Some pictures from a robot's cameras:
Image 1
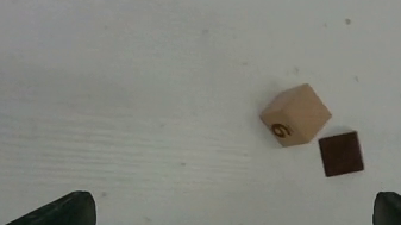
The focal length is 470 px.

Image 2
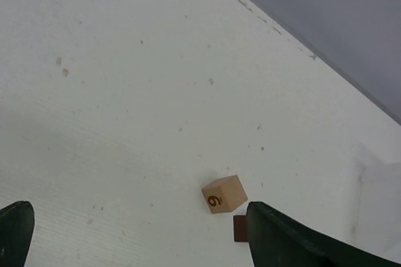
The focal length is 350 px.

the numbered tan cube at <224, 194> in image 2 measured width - 4 cm
